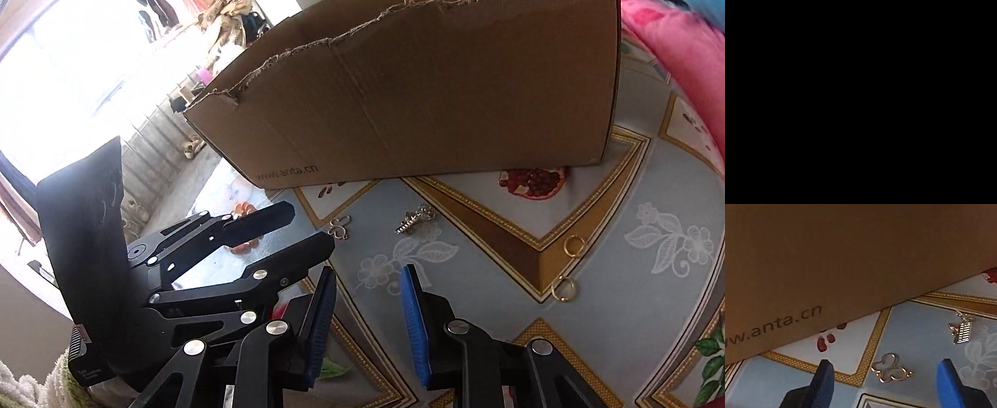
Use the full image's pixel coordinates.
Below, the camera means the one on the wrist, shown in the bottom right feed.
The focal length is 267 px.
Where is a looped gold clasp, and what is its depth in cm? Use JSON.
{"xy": [891, 368], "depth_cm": 14.3}
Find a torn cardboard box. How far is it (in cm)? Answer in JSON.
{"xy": [817, 237], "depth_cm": 10.9}
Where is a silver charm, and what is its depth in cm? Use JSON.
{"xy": [962, 332], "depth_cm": 16.1}
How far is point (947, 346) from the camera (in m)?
0.155
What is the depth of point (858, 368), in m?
0.142
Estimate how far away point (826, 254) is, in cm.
11.8
